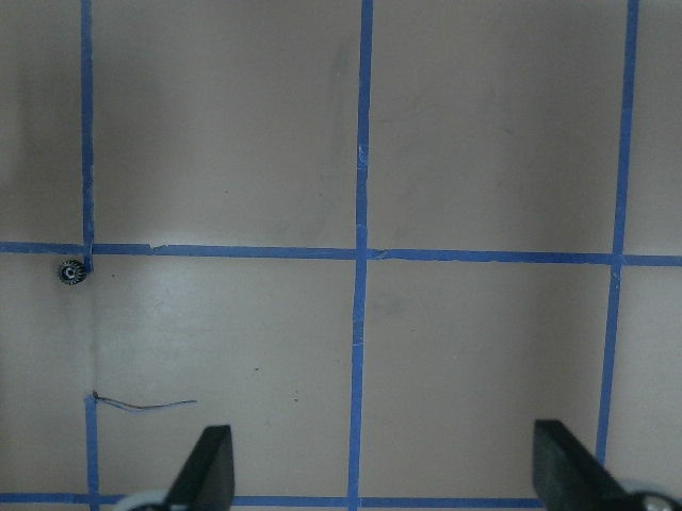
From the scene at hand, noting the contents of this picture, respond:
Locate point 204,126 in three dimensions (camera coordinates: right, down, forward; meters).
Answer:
(-0.123, -0.115, 0.439)

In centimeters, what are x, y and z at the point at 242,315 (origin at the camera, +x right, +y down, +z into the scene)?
(-9.3, 5.5, 45.7)

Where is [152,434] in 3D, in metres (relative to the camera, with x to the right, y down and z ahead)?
(-0.179, 0.169, 0.465)

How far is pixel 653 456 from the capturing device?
0.481m

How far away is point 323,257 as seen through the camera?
17.85 inches

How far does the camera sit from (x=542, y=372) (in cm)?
46.9

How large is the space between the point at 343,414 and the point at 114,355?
0.720ft

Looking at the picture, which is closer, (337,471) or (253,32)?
(253,32)

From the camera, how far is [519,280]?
0.460m

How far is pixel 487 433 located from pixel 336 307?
190 millimetres

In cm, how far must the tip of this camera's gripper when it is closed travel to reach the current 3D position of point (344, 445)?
33.5

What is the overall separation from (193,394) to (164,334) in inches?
2.45

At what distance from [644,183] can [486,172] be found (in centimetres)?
14.7

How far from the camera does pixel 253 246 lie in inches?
17.75

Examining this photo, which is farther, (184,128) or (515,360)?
(515,360)

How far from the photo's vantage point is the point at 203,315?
0.456m

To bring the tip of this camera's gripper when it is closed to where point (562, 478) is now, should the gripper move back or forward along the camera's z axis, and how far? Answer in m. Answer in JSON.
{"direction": "back", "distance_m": 0.034}

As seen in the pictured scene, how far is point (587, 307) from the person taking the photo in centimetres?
46.4

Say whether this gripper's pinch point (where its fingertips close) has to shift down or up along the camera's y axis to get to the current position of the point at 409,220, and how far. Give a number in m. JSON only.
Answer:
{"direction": "up", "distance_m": 0.089}

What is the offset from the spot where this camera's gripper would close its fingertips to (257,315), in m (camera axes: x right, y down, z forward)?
(-0.091, -0.002, 0.297)

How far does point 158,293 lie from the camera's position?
1.485 feet

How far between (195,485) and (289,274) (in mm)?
344

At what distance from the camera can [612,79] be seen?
44.4 cm

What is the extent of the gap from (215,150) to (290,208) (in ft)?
0.273
